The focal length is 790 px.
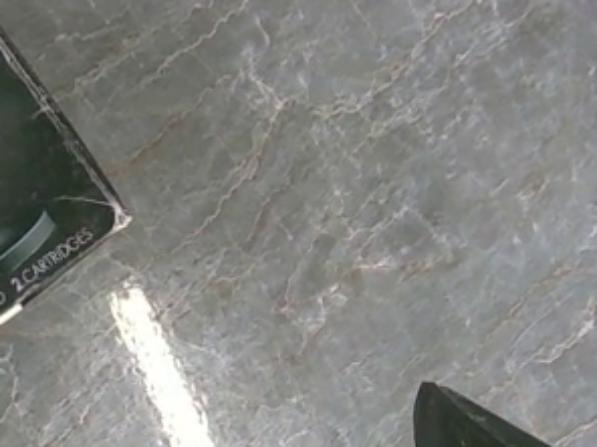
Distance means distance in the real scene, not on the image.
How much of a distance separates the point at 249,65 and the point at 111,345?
0.391 feet

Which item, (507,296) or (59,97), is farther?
(507,296)

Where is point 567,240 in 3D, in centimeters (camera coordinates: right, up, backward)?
(12.1, -0.9, -37.8)

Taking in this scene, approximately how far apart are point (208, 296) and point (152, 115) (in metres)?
0.071

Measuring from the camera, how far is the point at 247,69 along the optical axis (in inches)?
12.25

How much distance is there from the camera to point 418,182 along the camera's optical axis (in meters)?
0.344

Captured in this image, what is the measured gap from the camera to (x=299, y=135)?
32.0cm

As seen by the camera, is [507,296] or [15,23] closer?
[15,23]

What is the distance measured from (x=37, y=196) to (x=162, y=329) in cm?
8.5

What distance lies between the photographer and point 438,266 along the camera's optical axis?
0.346 meters

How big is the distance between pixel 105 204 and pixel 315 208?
11.0cm

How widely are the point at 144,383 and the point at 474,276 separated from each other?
0.504 ft

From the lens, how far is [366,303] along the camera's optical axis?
0.329 meters

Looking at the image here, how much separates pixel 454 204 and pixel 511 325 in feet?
0.199

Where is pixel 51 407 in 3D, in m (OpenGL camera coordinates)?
(-0.088, -0.065, -0.269)

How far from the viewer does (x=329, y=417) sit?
31.9cm

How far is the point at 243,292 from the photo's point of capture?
30.5cm

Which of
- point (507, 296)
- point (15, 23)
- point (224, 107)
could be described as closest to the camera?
point (15, 23)

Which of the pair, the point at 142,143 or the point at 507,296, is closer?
the point at 142,143

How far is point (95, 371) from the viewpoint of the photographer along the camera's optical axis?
0.277 meters

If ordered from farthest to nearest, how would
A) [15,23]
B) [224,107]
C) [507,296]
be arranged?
[507,296] > [224,107] > [15,23]

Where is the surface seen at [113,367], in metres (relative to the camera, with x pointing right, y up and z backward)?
(-0.067, -0.052, -0.280)

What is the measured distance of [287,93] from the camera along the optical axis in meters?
0.319
